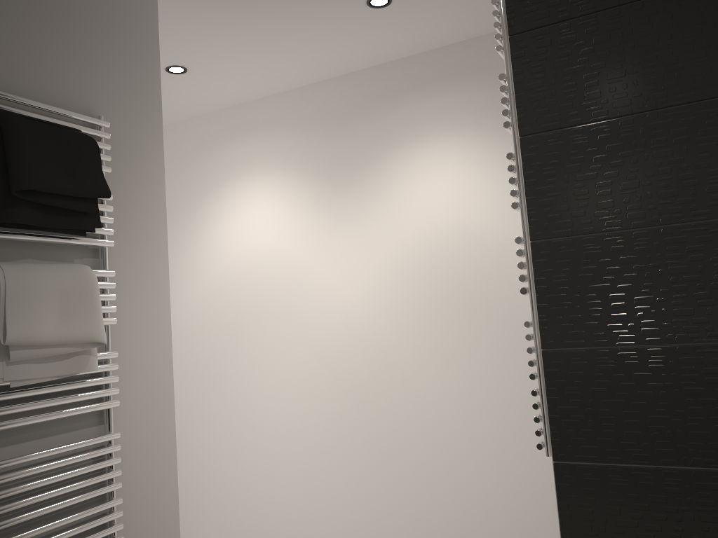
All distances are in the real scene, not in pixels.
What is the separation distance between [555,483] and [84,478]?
4.12ft

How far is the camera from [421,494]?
298 cm

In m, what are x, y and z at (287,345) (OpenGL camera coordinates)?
(-0.39, -0.53, -3.39)

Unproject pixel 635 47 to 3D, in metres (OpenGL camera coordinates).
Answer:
(0.68, 0.49, -1.53)

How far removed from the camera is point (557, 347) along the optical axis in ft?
5.16

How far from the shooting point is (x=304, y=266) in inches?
133

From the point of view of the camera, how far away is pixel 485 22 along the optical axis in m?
2.83

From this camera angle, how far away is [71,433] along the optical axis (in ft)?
5.54

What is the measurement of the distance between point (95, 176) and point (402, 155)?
173 centimetres

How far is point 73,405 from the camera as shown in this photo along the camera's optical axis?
1703mm

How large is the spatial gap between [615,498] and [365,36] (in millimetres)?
2193

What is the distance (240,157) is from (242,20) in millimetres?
1088

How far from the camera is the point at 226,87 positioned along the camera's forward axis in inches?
133

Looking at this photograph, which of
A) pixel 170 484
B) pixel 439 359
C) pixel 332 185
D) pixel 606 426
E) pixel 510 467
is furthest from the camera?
pixel 332 185

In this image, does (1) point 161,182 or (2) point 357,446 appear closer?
(1) point 161,182

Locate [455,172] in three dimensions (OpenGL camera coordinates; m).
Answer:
(0.46, 0.37, -2.99)

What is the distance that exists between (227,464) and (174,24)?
92.9 inches

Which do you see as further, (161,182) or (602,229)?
(161,182)

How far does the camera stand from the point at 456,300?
9.68ft

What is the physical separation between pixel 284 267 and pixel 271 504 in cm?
129

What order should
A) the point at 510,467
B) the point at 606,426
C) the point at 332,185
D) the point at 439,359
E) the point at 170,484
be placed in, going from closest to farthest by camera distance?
the point at 606,426 → the point at 170,484 → the point at 510,467 → the point at 439,359 → the point at 332,185

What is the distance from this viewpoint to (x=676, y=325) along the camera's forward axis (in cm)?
145

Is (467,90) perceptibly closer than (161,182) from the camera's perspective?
No
